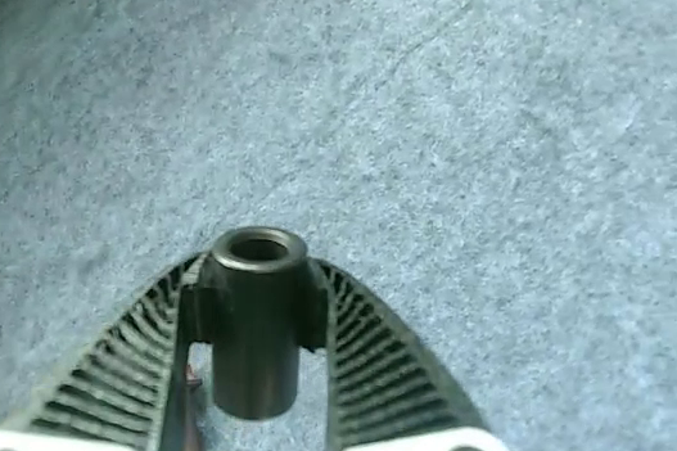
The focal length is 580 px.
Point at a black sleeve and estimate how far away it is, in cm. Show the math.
Position in the image: (253, 327)
Endpoints: (260, 228), (260, 419)
Size in pixels = 419 - 228 = 191 px
Real size: about 3.8 cm
Distance from the camera = focal length * real size / size in pixels = 580 * 3.8 / 191 = 11.5 cm
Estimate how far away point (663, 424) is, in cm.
17.3
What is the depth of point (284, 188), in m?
0.246
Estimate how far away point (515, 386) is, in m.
0.190
